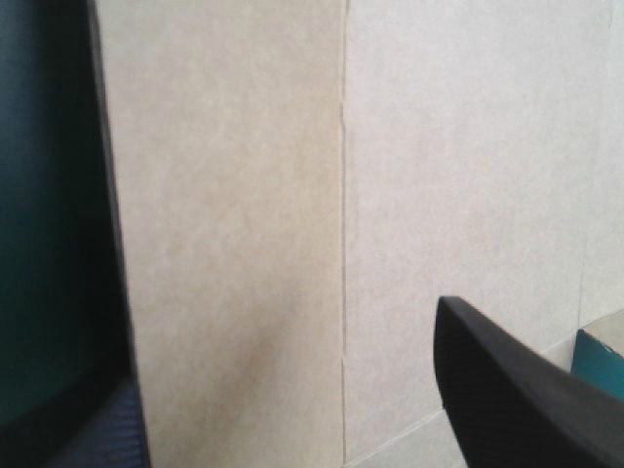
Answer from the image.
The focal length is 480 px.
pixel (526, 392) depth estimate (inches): 3.0
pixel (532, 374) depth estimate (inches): 3.2
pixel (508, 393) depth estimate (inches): 3.2
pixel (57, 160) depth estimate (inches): 4.8
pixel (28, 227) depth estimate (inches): 4.8
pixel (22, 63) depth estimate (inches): 4.5
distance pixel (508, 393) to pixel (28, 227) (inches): 4.5
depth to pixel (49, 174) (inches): 4.8
